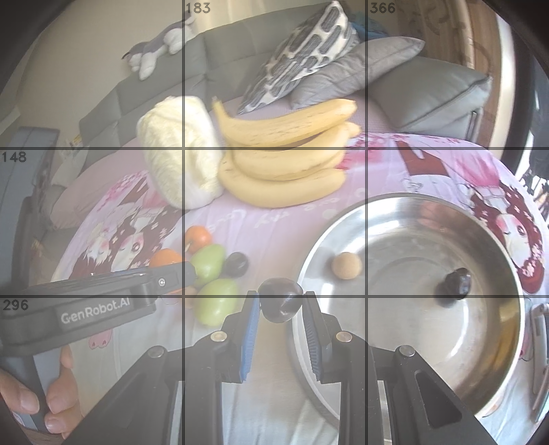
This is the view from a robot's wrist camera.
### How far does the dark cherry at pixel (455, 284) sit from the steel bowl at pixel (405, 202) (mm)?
Around 100 millimeters.

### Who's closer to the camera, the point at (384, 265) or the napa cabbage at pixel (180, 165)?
The point at (384, 265), I think.

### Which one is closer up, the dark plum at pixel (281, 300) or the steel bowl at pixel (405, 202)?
The dark plum is closest.

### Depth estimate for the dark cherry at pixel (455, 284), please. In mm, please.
Depth: 138 millimeters.

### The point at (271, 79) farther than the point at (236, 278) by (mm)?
Estimated 212 millimeters.

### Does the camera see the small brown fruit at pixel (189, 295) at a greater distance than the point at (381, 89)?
No.

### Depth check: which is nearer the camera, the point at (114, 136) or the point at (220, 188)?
It looks like the point at (220, 188) is nearer.

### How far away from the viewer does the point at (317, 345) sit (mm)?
Somewhere near 73 millimeters.

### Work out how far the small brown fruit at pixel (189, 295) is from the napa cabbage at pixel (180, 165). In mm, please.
They're about 152 millimeters apart.

